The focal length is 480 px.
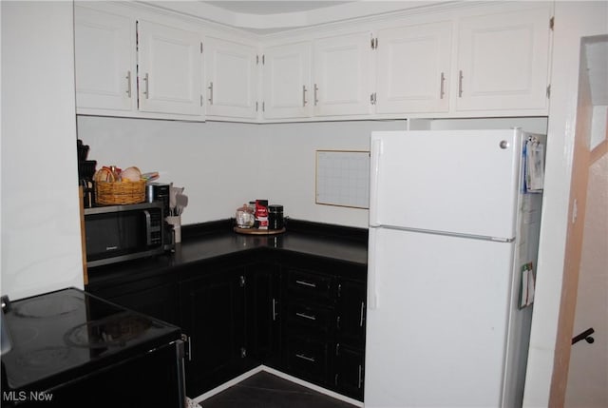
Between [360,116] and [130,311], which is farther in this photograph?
[360,116]

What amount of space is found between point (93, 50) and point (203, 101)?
29.6 inches

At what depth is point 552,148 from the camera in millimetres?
2312

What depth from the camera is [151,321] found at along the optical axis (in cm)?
179

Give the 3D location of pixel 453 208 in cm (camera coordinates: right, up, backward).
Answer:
(71, -2, -228)

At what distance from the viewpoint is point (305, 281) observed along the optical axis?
9.92 ft

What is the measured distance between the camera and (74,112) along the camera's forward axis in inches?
82.4

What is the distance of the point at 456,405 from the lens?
2.36 m

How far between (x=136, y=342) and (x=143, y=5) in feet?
6.47

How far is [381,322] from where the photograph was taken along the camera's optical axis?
2.56 m

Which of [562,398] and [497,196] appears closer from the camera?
[497,196]

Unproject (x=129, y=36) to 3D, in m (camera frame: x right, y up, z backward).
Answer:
(-0.98, 0.94, -2.70)

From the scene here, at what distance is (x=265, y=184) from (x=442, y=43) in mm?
1814

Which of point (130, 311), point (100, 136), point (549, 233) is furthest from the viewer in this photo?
point (100, 136)

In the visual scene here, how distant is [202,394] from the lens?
297cm

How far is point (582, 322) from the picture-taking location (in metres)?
3.10

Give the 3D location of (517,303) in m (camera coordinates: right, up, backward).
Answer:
(1.03, -0.48, -2.32)

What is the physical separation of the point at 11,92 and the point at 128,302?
116 centimetres

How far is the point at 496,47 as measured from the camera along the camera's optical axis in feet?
8.25

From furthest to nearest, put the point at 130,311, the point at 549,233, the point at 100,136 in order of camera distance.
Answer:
1. the point at 100,136
2. the point at 549,233
3. the point at 130,311

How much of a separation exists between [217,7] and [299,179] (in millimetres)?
1356

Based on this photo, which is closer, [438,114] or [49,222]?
[49,222]

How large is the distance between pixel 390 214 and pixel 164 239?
1.37 metres
